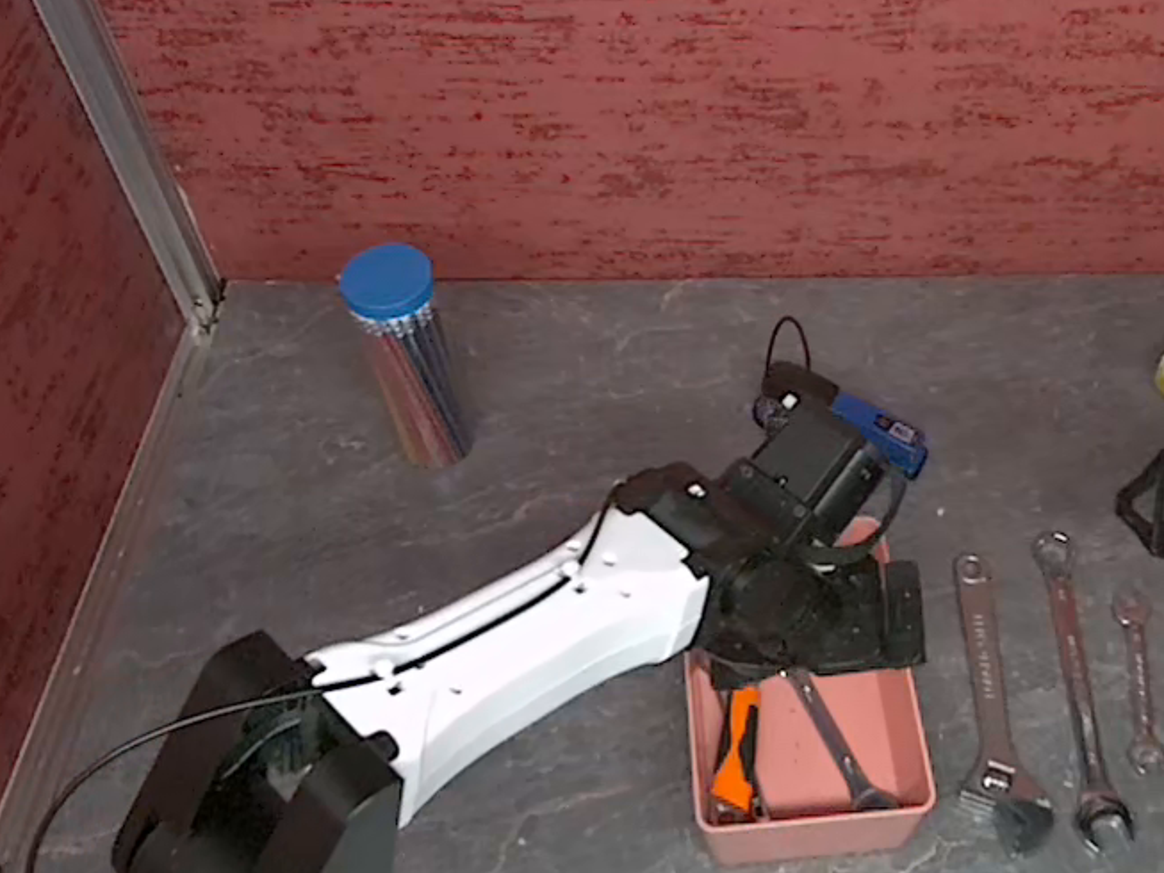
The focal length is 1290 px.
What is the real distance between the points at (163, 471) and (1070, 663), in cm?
79.5
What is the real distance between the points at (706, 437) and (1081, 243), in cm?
41.0
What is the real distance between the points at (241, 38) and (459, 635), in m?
0.733
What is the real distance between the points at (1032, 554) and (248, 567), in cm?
63.5
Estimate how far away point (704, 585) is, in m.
0.596
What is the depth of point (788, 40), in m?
1.053
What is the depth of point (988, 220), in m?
1.206
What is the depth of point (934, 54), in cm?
106.2
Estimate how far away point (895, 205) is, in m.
1.197
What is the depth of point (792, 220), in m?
1.213
